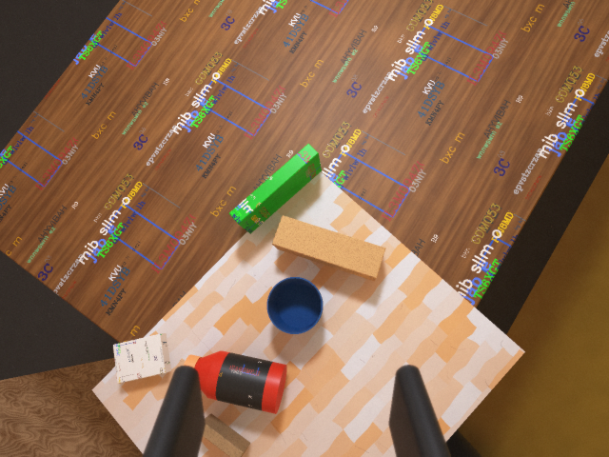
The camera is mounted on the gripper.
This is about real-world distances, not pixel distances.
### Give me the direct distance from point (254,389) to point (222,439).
3 in

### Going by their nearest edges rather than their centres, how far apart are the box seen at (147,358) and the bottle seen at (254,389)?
1 in

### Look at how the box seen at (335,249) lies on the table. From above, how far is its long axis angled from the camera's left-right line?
19°

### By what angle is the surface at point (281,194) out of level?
90°

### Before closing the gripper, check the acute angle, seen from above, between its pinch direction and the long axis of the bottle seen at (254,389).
11°

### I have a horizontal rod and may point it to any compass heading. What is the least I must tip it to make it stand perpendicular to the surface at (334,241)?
90°

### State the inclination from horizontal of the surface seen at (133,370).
0°

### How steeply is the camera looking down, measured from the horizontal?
77°

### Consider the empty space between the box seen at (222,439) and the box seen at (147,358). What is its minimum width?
3 in

